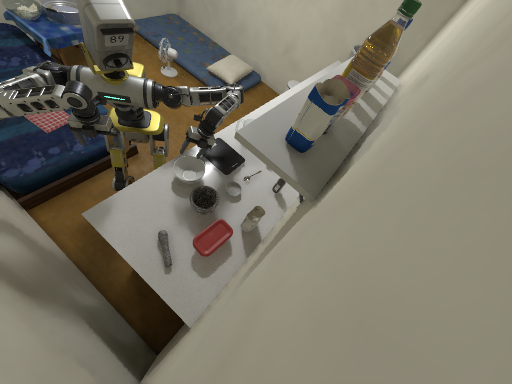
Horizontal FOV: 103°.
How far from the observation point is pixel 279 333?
0.13 m

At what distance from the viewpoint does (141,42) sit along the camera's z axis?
2.89 meters

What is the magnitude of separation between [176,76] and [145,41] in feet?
2.65

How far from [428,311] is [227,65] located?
328.2cm

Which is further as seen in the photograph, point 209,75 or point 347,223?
point 209,75

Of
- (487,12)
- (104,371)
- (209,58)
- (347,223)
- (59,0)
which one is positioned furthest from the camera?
(209,58)

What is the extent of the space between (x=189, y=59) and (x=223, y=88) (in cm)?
243.9

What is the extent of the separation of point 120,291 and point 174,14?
4064mm

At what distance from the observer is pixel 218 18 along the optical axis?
10.205 feet

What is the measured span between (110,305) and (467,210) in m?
1.86

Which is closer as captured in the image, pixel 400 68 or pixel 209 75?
pixel 400 68

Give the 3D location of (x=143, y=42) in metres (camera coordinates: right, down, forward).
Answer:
(-1.598, -2.123, 2.900)

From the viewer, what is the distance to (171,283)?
79.1cm

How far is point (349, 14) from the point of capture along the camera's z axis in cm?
217.9

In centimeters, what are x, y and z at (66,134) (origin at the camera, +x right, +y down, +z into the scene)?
(-156.5, -47.5, 168.6)

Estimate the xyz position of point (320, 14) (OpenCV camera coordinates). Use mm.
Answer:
(736, -2025, 2329)

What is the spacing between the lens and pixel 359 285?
98 mm

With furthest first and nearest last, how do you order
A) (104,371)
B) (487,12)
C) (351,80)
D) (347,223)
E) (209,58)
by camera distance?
(209,58), (104,371), (351,80), (487,12), (347,223)

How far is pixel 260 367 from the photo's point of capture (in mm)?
119

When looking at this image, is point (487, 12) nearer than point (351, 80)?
Yes

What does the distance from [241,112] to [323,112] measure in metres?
2.56

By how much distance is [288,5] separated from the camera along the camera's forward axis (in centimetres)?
246.5

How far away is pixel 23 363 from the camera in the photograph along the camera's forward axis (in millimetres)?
455
